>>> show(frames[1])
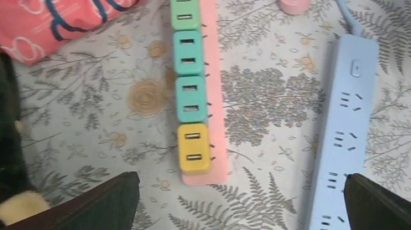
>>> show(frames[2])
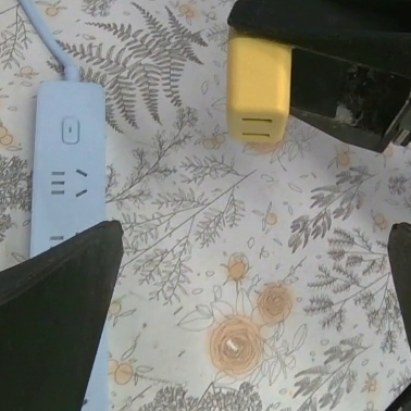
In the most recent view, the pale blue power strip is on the left.
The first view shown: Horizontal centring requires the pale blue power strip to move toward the left.
